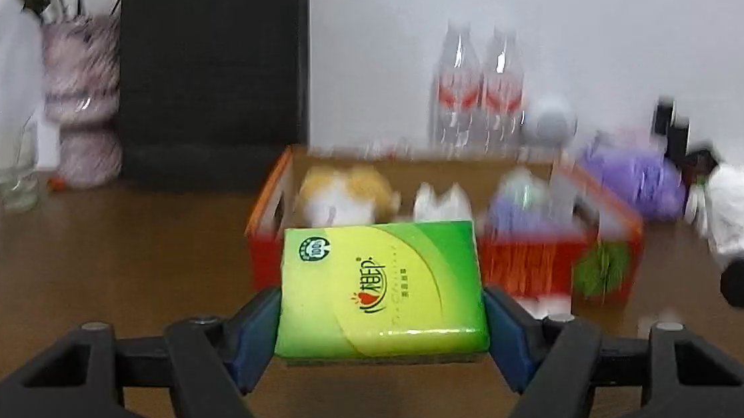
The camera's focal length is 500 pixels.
Of the green tissue pack at (381, 287) and the orange cardboard box at (547, 267), which lies nearer to the camera? Answer: green tissue pack
Ignore everything else; how wide is the green tissue pack at (381, 287) (centimeters)? Number only. Answer: 5.9
The yellow-white plush toy at (347, 191) is how far from the camera (centimeters)? Number only. Answer: 50.9
